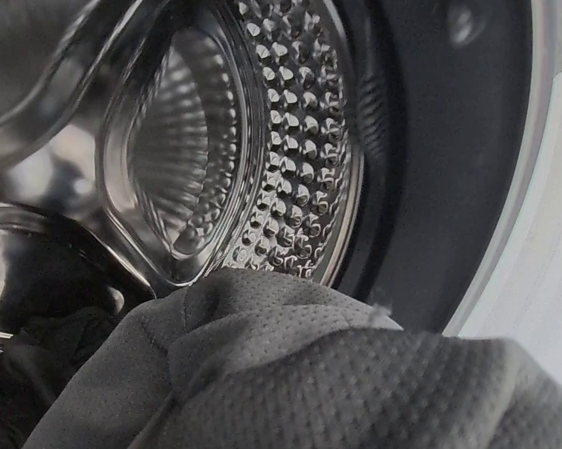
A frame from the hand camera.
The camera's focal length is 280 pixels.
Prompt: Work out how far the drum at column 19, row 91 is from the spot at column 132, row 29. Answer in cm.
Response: 12.3

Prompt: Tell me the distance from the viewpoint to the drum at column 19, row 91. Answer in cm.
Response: 16.0

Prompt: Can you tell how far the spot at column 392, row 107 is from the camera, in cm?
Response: 11.2

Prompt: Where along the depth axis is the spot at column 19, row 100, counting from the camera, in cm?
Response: 16.1

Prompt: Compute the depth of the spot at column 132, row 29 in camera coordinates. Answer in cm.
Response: 21.5

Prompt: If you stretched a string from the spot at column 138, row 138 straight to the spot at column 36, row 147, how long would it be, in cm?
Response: 10.1

